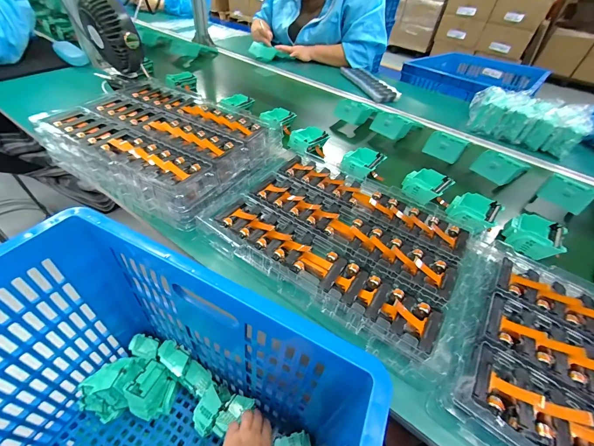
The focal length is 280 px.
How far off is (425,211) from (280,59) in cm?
102.1

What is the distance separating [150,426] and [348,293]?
503mm

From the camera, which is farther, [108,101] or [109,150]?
[108,101]

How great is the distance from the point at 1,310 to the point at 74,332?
13.3 cm

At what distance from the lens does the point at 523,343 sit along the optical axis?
33.0 centimetres

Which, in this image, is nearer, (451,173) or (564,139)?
(451,173)

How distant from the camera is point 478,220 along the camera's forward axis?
493mm

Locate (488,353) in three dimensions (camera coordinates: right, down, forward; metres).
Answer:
(0.220, 0.149, 0.317)

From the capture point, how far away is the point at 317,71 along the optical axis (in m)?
1.169

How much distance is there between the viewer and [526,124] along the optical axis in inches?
31.65

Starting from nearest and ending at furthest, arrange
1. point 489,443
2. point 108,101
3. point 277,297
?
point 489,443
point 277,297
point 108,101

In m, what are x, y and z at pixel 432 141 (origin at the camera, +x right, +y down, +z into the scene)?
(0.336, -0.201, 0.685)

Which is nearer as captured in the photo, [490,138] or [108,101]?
[108,101]

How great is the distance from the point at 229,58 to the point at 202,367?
1211mm

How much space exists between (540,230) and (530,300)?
22.2cm

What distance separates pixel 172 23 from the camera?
1549 millimetres

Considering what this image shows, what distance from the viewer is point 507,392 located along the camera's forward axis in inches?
11.24

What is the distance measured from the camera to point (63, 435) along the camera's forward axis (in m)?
0.514

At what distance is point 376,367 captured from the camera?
0.925 feet

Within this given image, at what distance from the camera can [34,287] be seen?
1.241ft

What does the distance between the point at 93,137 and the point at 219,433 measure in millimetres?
579

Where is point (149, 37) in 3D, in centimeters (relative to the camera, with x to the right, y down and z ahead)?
(-61.5, -77.1, 114.8)

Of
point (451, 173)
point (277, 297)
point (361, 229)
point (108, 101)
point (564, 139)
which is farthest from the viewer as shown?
point (564, 139)
